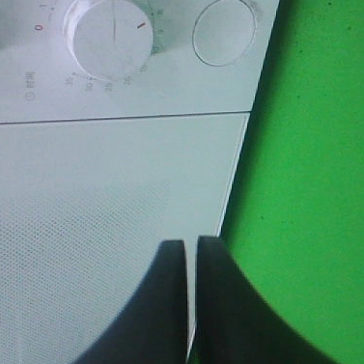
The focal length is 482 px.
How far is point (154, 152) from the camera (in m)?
0.263
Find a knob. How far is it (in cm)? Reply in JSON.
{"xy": [110, 28], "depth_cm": 20.0}
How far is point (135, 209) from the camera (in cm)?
28.0
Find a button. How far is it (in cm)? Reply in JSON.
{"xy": [224, 30], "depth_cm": 23.7}
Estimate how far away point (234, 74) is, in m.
0.253
